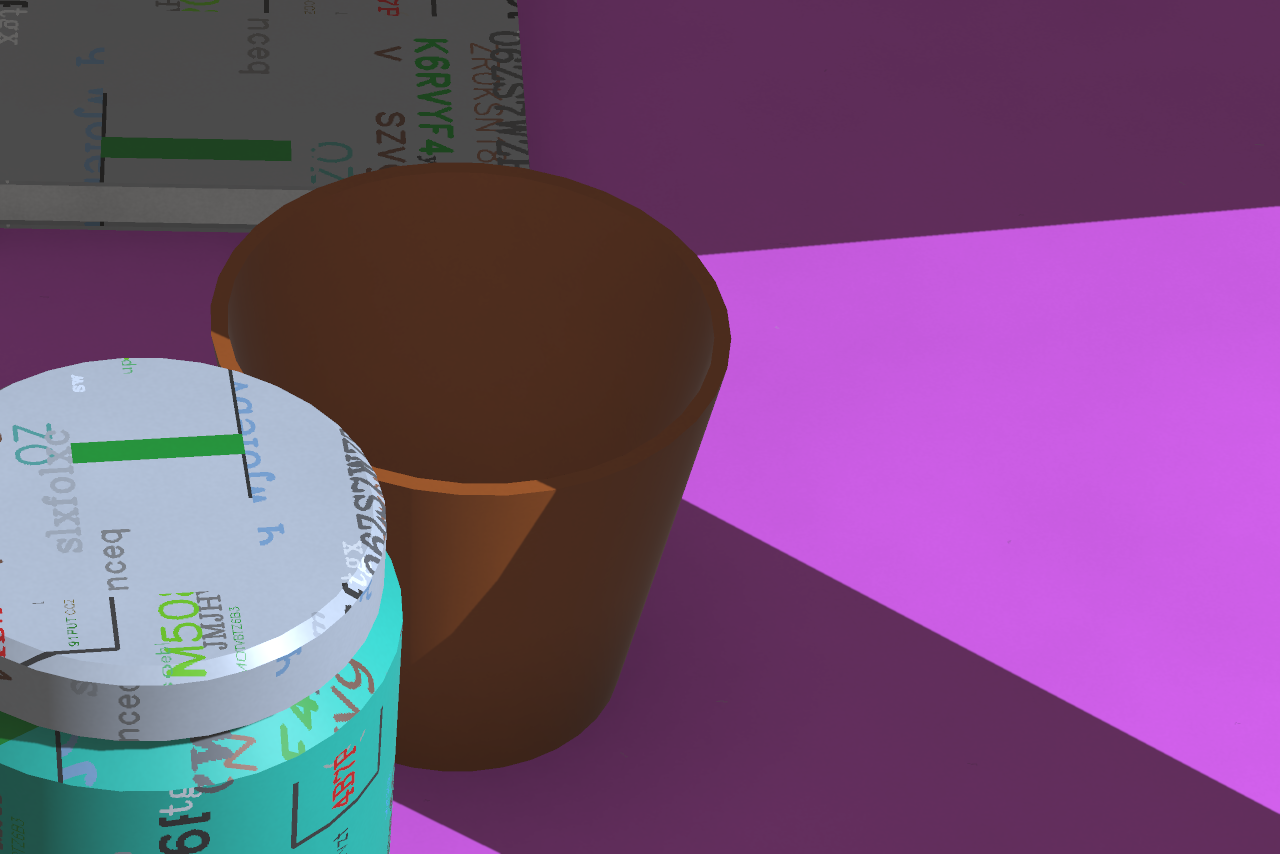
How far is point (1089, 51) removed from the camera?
1023 mm

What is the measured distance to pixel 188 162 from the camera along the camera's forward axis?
3.114 feet

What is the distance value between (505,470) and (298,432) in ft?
0.61

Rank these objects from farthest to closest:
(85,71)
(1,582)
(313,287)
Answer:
1. (85,71)
2. (313,287)
3. (1,582)

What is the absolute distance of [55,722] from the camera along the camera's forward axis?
2.158 ft

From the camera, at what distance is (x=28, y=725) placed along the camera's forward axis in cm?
66.3

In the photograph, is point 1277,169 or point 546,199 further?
point 1277,169

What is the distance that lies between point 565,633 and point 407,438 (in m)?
0.07

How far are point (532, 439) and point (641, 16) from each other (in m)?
0.18

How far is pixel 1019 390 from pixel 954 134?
3.34 inches

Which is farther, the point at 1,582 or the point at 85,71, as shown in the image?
the point at 85,71

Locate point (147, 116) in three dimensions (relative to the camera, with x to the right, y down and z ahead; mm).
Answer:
(-102, -64, 960)

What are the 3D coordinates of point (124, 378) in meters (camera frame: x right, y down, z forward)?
(-0.078, -0.007, 0.698)

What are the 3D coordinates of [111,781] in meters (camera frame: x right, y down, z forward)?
(-0.076, 0.051, 0.660)

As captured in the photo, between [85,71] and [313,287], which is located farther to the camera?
[85,71]

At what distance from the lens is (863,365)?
935mm

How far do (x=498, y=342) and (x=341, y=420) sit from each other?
3.3cm

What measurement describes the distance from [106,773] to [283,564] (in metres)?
0.04

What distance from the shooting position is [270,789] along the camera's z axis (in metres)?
0.67

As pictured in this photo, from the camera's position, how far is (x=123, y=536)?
2.203ft

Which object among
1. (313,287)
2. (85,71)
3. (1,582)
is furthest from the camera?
(85,71)

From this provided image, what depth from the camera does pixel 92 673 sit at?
2.136 feet

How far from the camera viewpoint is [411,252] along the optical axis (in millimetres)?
850
